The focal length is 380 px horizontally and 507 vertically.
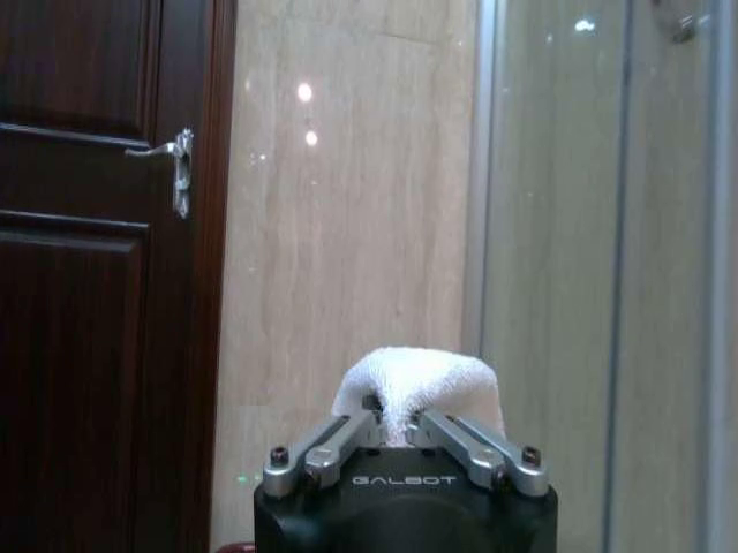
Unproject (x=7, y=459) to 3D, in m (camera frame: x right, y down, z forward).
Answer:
(-0.756, 0.273, 0.764)

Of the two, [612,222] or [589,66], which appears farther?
[589,66]

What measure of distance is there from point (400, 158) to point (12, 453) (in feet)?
3.044

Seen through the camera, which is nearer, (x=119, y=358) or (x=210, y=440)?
(x=210, y=440)

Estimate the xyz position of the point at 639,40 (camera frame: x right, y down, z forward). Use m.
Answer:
(0.306, -0.210, 0.430)

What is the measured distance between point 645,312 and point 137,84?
38.07 inches

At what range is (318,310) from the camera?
764 millimetres

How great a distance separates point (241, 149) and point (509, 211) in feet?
1.792

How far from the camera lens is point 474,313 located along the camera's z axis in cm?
78.7

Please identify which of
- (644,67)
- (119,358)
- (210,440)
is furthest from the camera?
(119,358)

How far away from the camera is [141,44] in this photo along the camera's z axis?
80.3cm

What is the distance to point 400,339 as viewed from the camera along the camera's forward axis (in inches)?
31.01

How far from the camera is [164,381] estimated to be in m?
0.807

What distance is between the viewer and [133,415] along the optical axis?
2.617 feet

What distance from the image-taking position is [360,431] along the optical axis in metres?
0.155

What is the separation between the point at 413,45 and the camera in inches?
31.39

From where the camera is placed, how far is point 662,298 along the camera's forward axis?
397 mm

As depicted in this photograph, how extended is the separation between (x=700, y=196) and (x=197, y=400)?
0.776 metres

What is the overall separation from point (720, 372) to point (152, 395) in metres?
0.935

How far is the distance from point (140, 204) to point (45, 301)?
24.1 centimetres

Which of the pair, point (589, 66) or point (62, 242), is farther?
point (62, 242)

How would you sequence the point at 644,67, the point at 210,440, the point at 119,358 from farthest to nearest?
the point at 119,358 → the point at 210,440 → the point at 644,67

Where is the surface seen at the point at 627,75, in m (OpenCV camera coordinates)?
(0.300, -0.185, 0.441)
